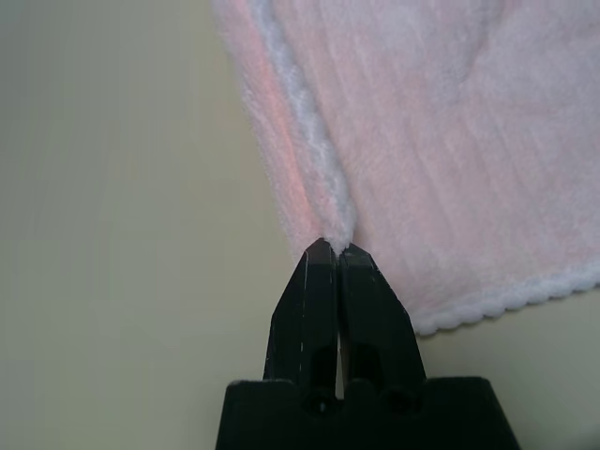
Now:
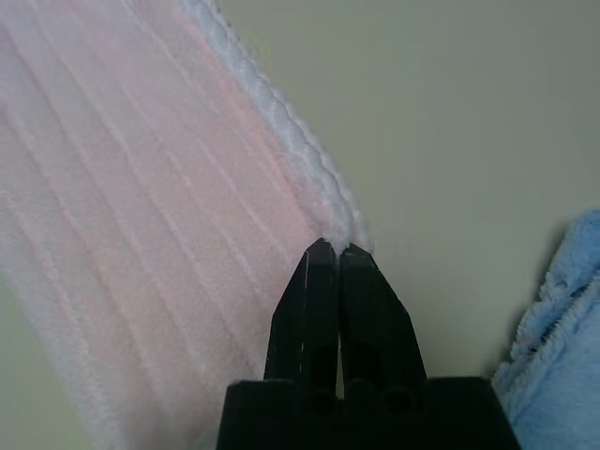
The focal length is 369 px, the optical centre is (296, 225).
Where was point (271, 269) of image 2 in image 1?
[439, 241]
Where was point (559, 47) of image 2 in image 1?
out of view
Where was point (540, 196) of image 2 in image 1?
out of view
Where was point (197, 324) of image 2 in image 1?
hidden
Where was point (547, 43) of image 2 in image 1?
out of view
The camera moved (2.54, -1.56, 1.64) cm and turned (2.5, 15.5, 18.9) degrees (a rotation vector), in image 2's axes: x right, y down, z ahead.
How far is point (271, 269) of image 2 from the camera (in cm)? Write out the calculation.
In image 1: (439, 241)
Lens distortion: small
With the camera's turn undone = (439, 241) rotated by (-2.5, -15.5, -18.9) degrees = (335, 227)
Parallax in x = 335 - 271 = 64 px
Pixels from centre = 335 - 296 = 39 px
Depth = (focal length · move right - pixels from centre · move ahead) / parallax = (369 · 2.54 - 39 · 1.64) / 64 = (937.26 - 63.96) / 64 = 873.3 / 64 = 13.6 cm
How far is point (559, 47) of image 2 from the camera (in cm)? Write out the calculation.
In image 1: out of view, so can't triangulate
Estimated depth ≈ 24.5 cm
